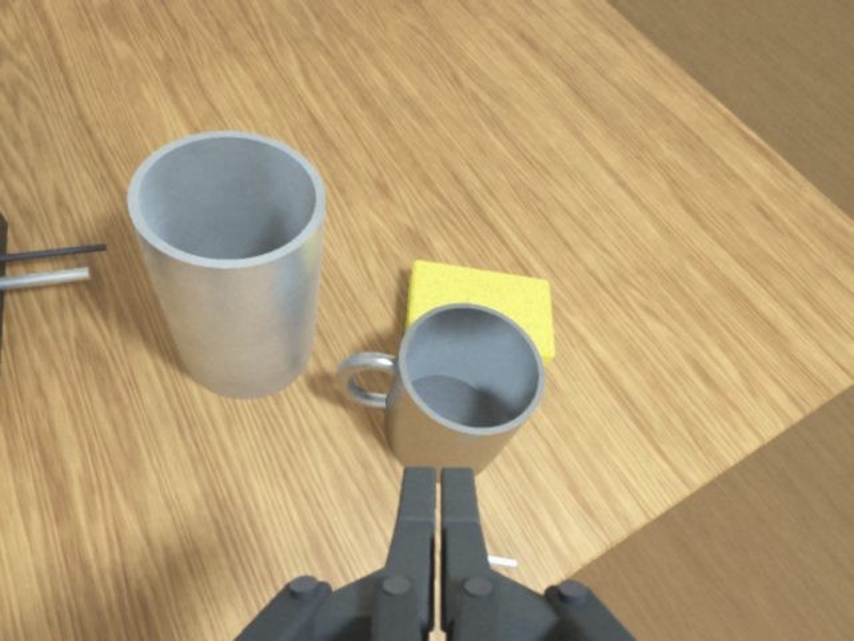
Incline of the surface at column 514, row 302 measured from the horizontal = 0°
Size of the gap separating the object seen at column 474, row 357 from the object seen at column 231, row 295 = 2.8 cm
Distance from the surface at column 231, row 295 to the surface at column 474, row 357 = 16.3 cm
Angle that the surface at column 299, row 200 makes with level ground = 90°
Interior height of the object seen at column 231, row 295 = 13.2 cm
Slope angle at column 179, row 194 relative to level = 90°
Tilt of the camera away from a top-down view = 35°
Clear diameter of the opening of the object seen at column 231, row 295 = 8.0 cm
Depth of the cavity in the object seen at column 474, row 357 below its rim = 7.9 cm
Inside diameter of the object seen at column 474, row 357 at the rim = 7.3 cm
